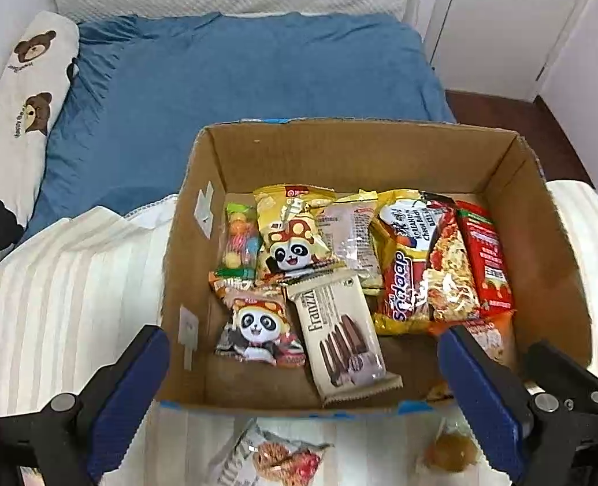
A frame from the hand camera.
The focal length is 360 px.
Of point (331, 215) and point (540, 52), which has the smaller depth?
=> Of point (331, 215) and point (540, 52), the one in front from the camera's view is point (331, 215).
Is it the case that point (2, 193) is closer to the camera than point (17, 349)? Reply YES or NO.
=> NO
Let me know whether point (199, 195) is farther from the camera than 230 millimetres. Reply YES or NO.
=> YES
